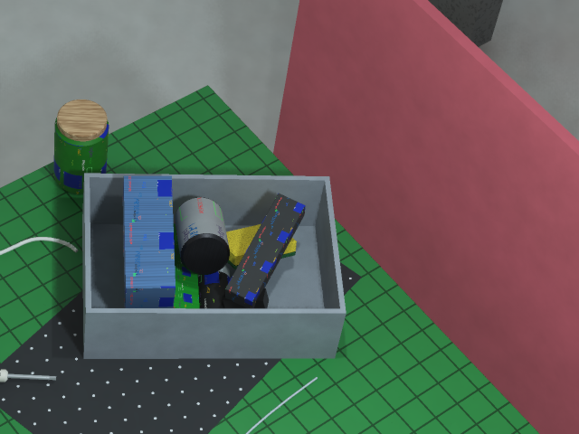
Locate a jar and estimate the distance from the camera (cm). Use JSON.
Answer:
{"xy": [80, 144], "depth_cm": 267.8}

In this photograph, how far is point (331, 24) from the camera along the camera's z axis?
293.5cm

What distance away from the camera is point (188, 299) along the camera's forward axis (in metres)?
2.61

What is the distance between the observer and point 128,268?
2.52 metres

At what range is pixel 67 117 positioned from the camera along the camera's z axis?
8.810 feet

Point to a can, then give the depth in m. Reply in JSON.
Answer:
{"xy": [202, 236], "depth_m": 2.555}

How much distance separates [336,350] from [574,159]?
45.8 centimetres

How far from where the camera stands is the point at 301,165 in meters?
3.23

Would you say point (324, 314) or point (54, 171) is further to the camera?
point (54, 171)

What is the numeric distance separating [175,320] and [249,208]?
11.35 inches

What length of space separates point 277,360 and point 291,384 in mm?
47

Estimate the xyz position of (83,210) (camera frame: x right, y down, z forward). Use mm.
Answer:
(-316, -10, 2665)

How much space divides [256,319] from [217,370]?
11.7cm

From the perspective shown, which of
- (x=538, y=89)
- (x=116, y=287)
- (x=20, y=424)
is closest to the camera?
(x=20, y=424)

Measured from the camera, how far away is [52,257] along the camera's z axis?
8.844 feet

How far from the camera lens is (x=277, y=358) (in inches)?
103.48

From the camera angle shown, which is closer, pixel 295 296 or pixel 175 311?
pixel 175 311

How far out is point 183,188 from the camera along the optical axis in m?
2.69

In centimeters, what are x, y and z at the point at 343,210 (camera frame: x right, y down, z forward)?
(9.9, -1.2, 318.2)
